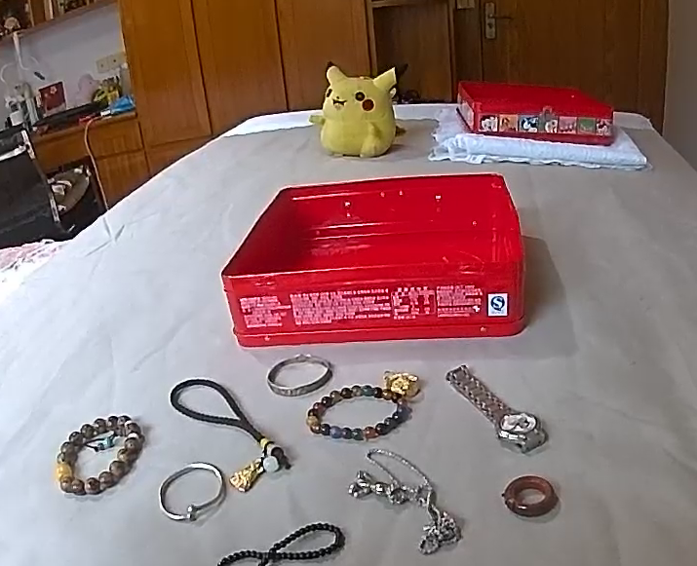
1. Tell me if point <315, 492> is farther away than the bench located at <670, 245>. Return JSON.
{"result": false}
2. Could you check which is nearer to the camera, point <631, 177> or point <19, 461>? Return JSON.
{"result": "point <19, 461>"}
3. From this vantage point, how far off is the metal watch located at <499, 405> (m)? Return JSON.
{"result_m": 0.397}
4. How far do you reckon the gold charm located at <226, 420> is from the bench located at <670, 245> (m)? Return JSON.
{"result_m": 0.508}
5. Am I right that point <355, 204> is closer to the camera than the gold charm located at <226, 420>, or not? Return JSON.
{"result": false}
